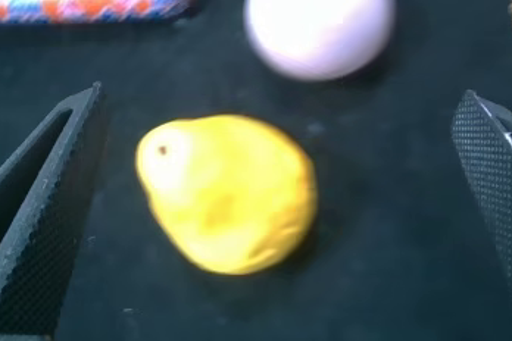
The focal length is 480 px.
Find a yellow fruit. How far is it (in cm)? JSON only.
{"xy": [225, 196], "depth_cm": 17.6}
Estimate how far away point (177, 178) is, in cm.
16.9
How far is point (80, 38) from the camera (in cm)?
28.8
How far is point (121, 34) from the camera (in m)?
0.283
